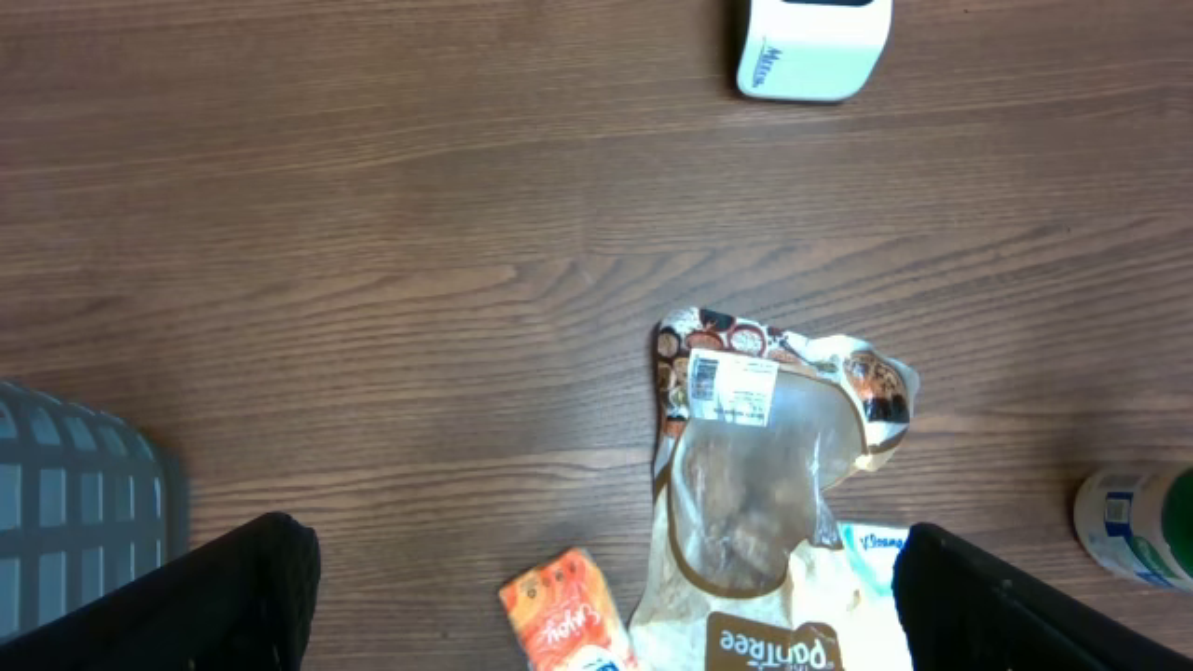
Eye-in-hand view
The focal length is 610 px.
(1) Find the true width of the white printed label located at x=731, y=379. Roughly is fine.
Solution: 46 mm.
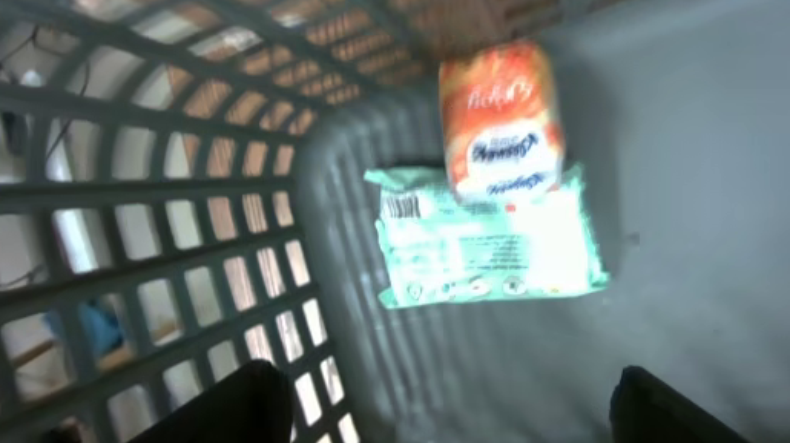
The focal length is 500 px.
(2) Find the true width of the snack bag located at x=502, y=131. Roughly is fine.
Solution: 53 mm.
